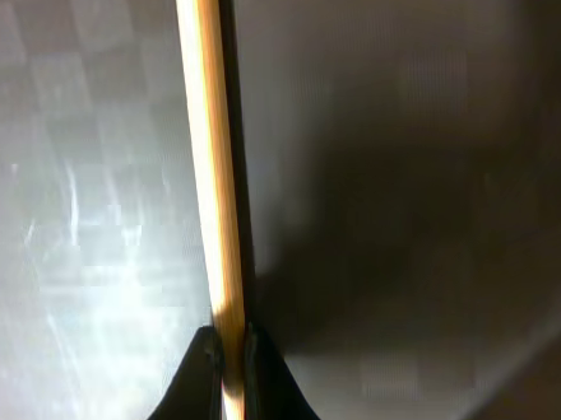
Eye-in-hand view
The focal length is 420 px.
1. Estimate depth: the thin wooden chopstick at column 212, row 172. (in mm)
Looks like 85 millimetres.
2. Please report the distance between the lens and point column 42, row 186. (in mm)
Close to 92 millimetres.
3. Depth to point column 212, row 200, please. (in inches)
Its depth is about 3.4 inches.
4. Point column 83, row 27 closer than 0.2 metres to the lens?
yes
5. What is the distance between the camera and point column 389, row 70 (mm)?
Maybe 83 millimetres.
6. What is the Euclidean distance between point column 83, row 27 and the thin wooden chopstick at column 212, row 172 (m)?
Roughly 0.041 metres.
